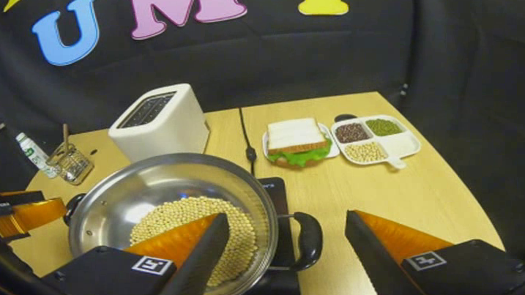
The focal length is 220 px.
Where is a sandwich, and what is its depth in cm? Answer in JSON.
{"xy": [297, 143], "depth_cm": 36.7}
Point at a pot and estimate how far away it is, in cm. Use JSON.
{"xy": [173, 176], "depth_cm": 27.9}
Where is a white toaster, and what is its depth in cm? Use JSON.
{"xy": [160, 127], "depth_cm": 29.9}
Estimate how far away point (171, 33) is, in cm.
49.2
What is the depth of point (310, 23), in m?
0.54
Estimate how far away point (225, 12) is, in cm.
47.7
